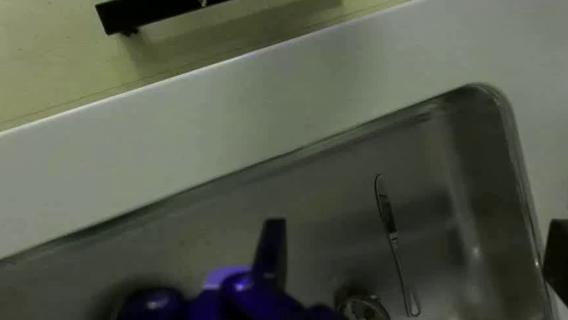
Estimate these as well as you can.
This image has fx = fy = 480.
**How far is the sink at (314, 213) located from pixel (54, 260)? (Unit: cm) Tell me briefly.**
About 32.0 centimeters.

**How far is the knife at (393, 227) located from pixel (25, 148)? (Unit: cm) Tell me briefly.**
About 45.6 centimeters.

**How far is pixel (336, 260) located from pixel (519, 215)? (Unit: cm) Tell me briefly.**
About 25.0 centimeters.

**How far is pixel (204, 262) located from pixel (212, 168)? (Unit: cm) Tell me briefly.**
About 20.3 centimeters.

**Which is the closer of the two, pixel (25, 148) or the sink at (314, 213)? Answer in a sentence.**
Pixel (25, 148) sits closer.

**The knife at (393, 227) is how far from the camera? (Unit: cm) Answer in a sentence.**
It's roughly 67.0 centimeters from the lens.

**Pixel (519, 215) and pixel (212, 168): which of them is farther from the lens? Answer in a sentence.**
That's pixel (519, 215).

**From where this photo was taken, how far away is pixel (336, 260)? (Unit: cm) Answer in a sentence.**
It's roughly 66.2 centimeters from the lens.

